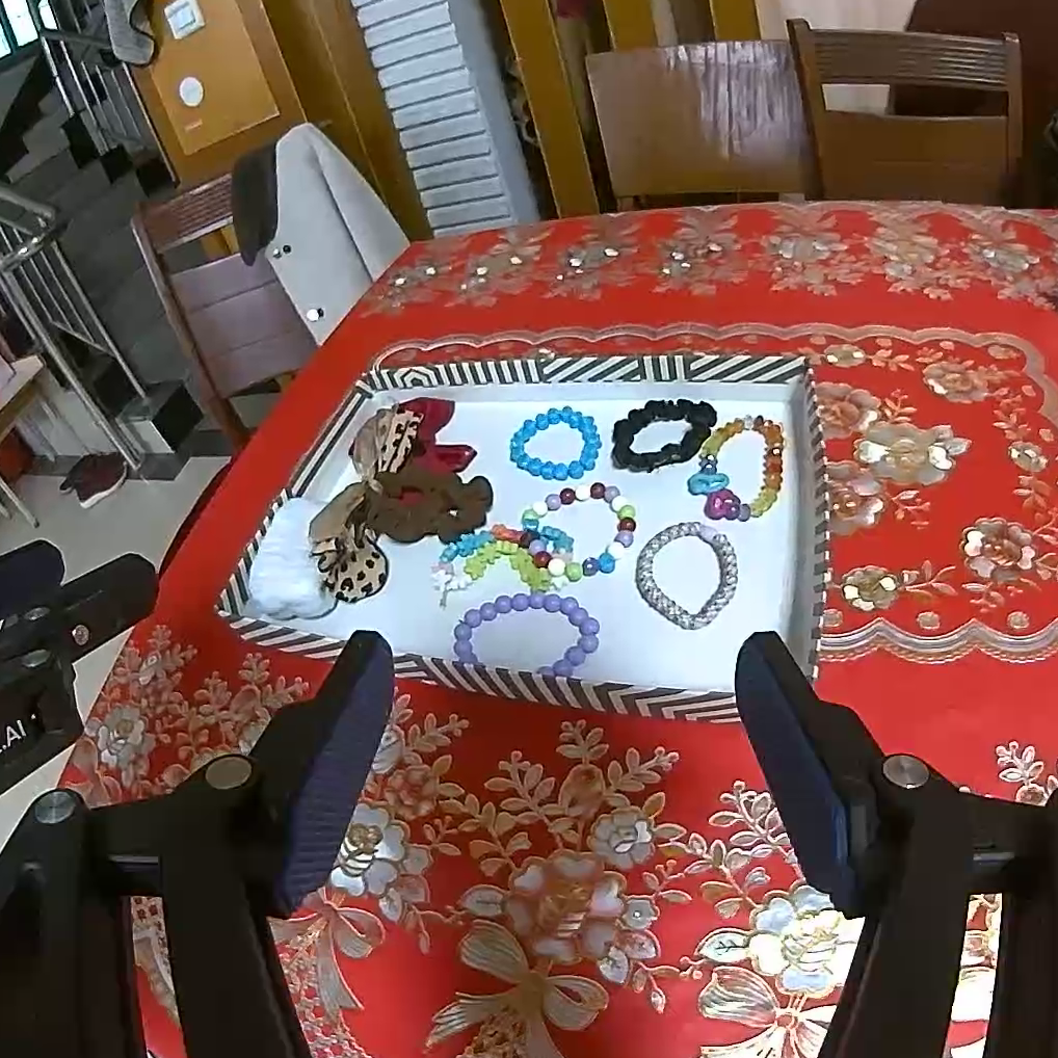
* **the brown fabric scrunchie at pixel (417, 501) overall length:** 7.8 cm
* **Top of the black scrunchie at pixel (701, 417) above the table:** 2.0 cm
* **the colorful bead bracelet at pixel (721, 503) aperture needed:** 4.9 cm
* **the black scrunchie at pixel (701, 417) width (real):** 6.2 cm
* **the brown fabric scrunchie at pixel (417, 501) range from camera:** 39.5 cm
